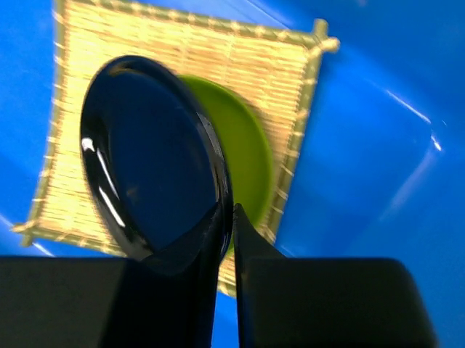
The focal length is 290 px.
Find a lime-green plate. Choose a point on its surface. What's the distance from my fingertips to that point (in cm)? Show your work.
Where the fingertips would meet: at (227, 208), depth ~ 14.9 cm
Lime-green plate: at (236, 123), depth ~ 22.4 cm
Forward = object depth - fingertip depth = 22.4 - 14.9 = 7.5 cm
Right of the fingertips ~ 0.4 cm
Down from the fingertips ~ -5.7 cm
Straight-line distance = sqrt(forward**2 + right**2 + down**2) = sqrt(7.5**2 + 0.4**2 + (-5.7)**2) = 9.4 cm
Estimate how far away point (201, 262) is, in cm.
7.5
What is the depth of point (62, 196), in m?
0.249
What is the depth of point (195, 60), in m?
0.222
